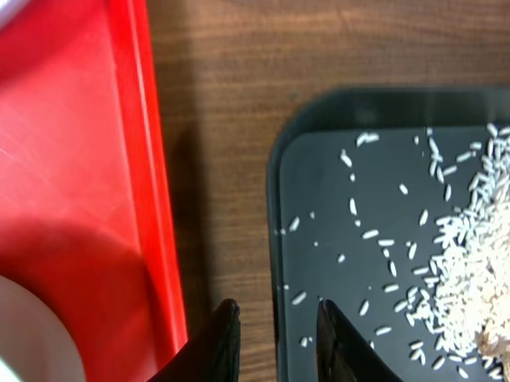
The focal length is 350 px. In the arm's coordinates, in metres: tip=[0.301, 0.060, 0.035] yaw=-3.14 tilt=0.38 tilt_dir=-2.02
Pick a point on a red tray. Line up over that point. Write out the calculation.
Red tray: at (34, 189)
Going straight down, the gripper lands at: (259, 267)
Error right in the image ≈ -0.079 m
Error up in the image ≈ 0.031 m
Image right, in the arm's axes = (cos(yaw), sin(yaw)) = (cos(-3.14), sin(-3.14)) = (-1.000, -0.002)
Image up, in the arm's axes = (-sin(yaw), cos(yaw)) = (0.002, -1.000)
Move = error right × image right + error up × image up = -0.079 × (-1.000, -0.002) + 0.031 × (0.002, -1.000) = (0.079, -0.031) m
Target = tip + move = (0.301, 0.060) + (0.079, -0.031) = (0.380, 0.029) m
Distance to move = √(0.079² + (-0.031)²) = 0.085 m
Lined up before the move (within 0.02 m)? 0.085 ≥ 0.02, so no
